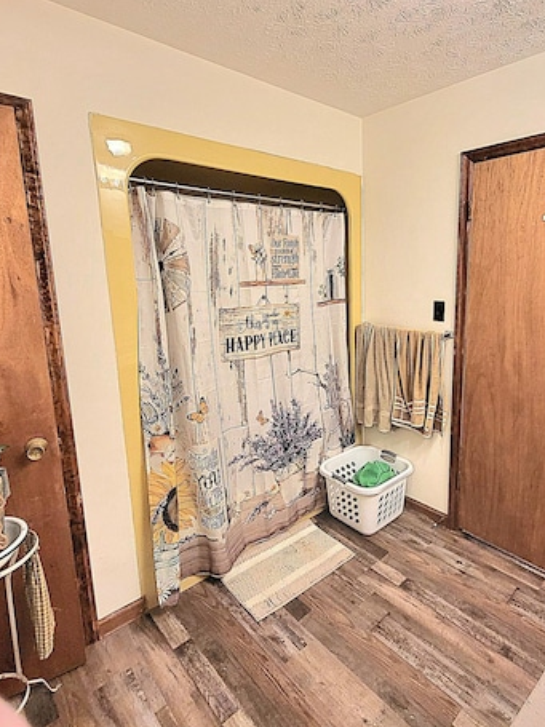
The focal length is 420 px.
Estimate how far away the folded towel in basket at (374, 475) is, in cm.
237.1
